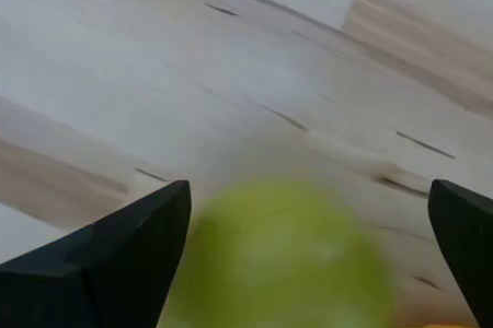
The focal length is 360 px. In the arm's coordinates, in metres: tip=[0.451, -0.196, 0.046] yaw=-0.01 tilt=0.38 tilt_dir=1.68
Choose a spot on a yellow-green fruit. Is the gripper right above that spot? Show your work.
Yellow-green fruit: at (279, 254)
Where the gripper would land: (303, 179)
Gap right in the picture ≈ -0.011 m
Gap up in the picture ≈ -0.031 m
Picture right, in the arm's axes = (cos(yaw), sin(yaw)) = (cos(-0.01), sin(-0.01)) = (1.000, -0.010)
Picture up, in the arm's axes = (-sin(yaw), cos(yaw)) = (0.010, 1.000)
Move = gap right * picture right + gap up * picture up = -0.011 * (1.000, -0.010) + (-0.031) * (0.010, 1.000) = (-0.011, -0.031) m
Goal = tip + move = (0.451, -0.196) + (-0.011, -0.031) = (0.440, -0.227) m
Distance to move = sqrt((-0.011)^2 + (-0.031)^2) = 0.033 m
Lined up (within 0.02 m)? 0.033 >= 0.02, so no
